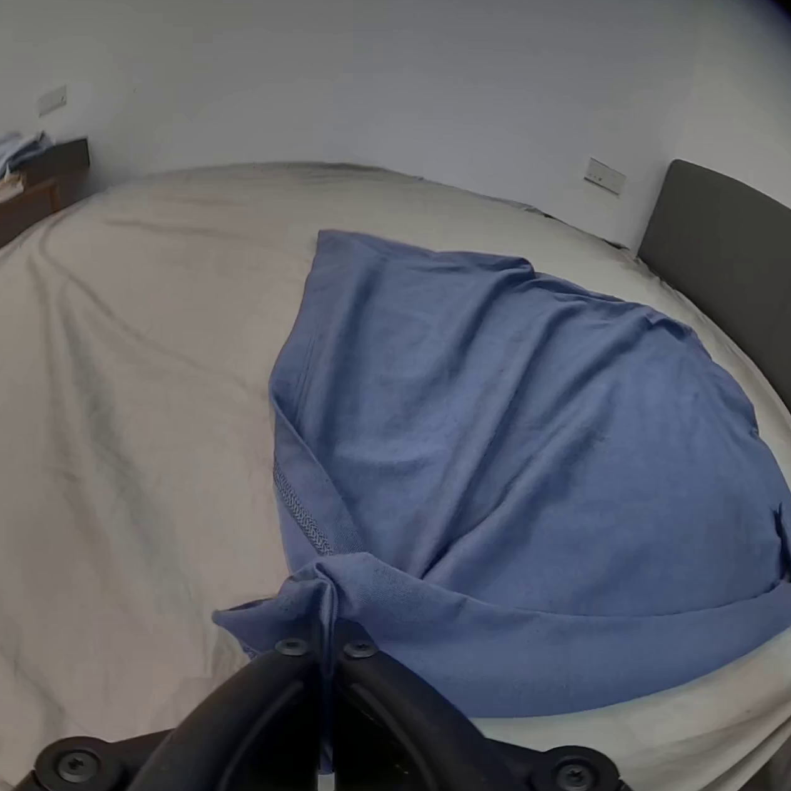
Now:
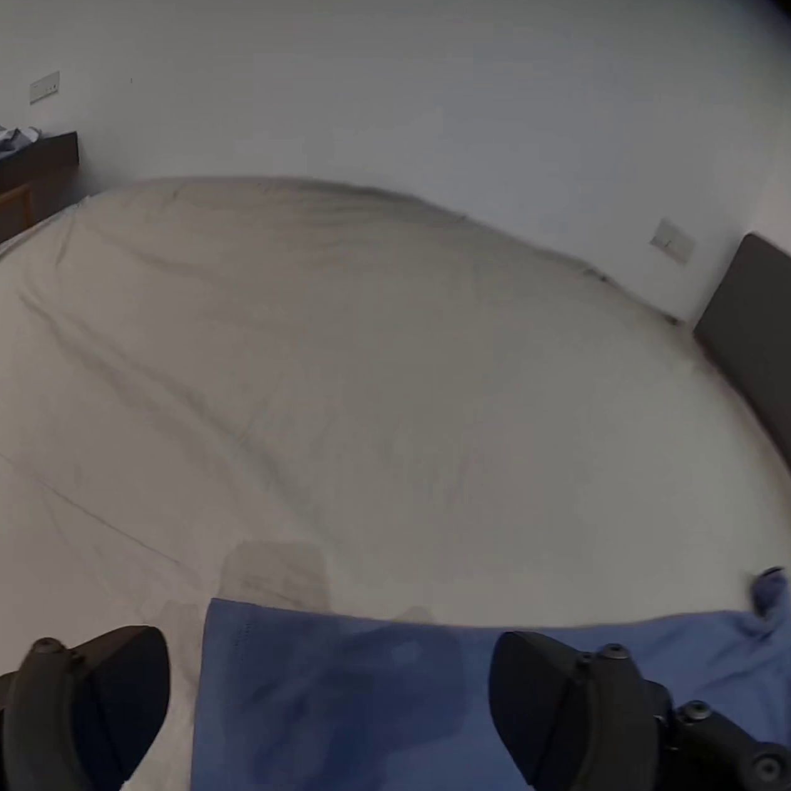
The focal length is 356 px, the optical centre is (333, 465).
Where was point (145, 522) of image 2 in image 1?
[252, 256]
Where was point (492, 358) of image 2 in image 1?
[429, 227]
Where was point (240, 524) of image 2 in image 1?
[300, 254]
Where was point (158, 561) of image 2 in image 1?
[262, 262]
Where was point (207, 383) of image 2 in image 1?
[268, 229]
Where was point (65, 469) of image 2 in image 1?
[197, 251]
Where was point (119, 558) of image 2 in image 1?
[241, 263]
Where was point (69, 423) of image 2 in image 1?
[191, 243]
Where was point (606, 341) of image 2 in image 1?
[526, 234]
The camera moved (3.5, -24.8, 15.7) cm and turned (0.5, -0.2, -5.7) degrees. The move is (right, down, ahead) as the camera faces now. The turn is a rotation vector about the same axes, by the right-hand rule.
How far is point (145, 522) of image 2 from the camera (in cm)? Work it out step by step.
Match in image 1: (252, 256)
Lens distortion: too large to triangulate
Estimated depth ≈ 16.4 cm
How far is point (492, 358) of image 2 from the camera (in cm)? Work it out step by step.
Match in image 1: (429, 227)
Lens distortion: too large to triangulate
Estimated depth ≈ 30.7 cm
